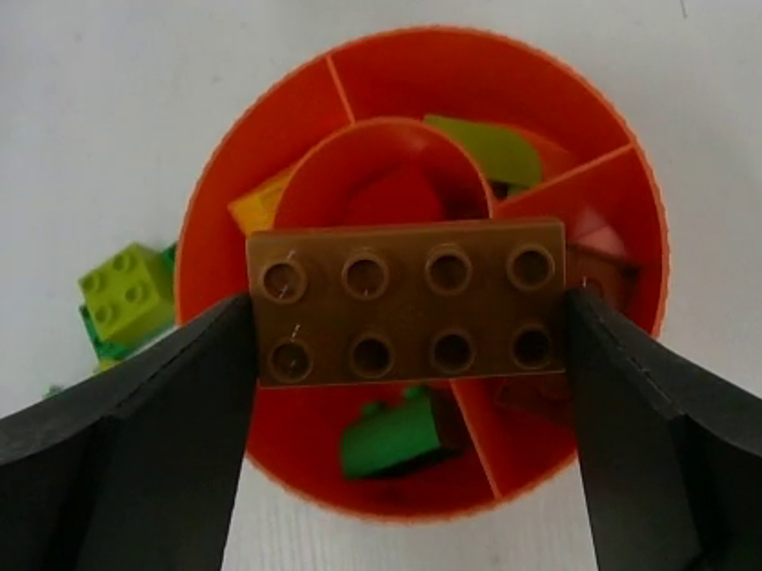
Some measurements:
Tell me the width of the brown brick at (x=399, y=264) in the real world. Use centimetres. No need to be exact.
Roughly 3 cm.

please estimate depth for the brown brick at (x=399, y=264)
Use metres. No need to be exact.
Roughly 0.14 m.

